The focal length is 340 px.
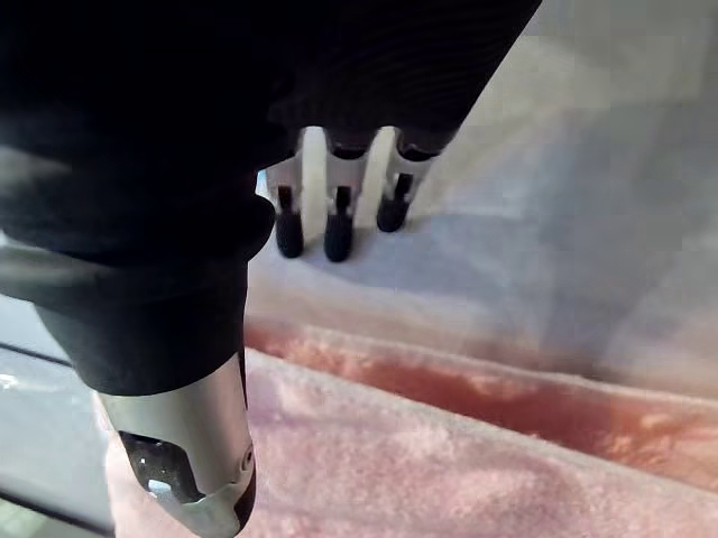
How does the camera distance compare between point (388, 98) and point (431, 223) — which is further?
point (431, 223)

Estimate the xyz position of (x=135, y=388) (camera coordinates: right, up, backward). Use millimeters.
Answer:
(-41, -21, -65)

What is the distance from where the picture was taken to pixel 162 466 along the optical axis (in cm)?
7.4

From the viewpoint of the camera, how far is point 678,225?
0.379 feet

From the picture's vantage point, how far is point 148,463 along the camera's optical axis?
7.3 cm

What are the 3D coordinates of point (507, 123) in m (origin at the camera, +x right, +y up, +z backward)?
(0.055, 0.054, -0.116)

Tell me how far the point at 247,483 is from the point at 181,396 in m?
0.041

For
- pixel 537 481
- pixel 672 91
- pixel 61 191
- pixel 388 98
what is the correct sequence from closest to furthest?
pixel 61 191 → pixel 388 98 → pixel 672 91 → pixel 537 481

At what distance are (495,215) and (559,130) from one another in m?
0.034

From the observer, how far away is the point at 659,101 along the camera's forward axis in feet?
0.337

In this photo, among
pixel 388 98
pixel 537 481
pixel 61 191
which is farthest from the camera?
pixel 537 481

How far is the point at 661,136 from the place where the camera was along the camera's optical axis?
106mm

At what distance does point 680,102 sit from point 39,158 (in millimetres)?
159

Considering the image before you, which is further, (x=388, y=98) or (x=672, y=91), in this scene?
(x=672, y=91)

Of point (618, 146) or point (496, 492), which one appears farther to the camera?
point (496, 492)

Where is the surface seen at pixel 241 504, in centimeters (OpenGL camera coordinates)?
(-3.0, -6.2, -9.3)

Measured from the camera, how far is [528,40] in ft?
0.344

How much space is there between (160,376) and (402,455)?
0.132 metres

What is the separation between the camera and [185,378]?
0.220 feet

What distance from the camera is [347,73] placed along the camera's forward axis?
53mm

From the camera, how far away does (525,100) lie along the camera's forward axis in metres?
0.112

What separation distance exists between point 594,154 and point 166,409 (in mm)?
145

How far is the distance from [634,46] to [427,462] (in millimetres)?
175
